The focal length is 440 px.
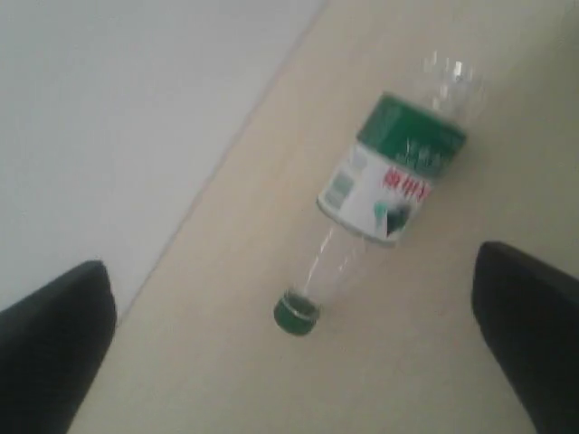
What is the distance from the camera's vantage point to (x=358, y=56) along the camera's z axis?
366mm

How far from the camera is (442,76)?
0.328 m

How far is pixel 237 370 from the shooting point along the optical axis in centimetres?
39.6

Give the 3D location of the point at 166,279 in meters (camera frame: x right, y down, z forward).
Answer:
(-0.122, 0.084, 0.450)

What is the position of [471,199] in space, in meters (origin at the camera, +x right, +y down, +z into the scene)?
(0.126, 0.002, 0.307)

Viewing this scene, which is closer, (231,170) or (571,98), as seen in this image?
(571,98)

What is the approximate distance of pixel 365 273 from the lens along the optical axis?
0.340 meters

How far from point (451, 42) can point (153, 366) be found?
402mm

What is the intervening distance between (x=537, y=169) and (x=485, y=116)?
5.0 cm

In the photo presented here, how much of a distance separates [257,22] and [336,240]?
0.692ft

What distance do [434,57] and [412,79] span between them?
0.021 m

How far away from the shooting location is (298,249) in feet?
1.227

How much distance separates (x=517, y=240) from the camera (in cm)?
29.1

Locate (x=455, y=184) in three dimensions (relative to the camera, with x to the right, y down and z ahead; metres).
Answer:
(0.118, -0.008, 0.314)

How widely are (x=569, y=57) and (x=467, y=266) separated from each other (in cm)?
15.0

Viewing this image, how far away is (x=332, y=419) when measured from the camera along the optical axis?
1.134 feet

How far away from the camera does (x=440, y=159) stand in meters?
0.276

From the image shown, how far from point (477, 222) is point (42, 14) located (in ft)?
1.953

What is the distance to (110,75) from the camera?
51.0 centimetres

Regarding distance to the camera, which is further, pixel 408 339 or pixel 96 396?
pixel 96 396
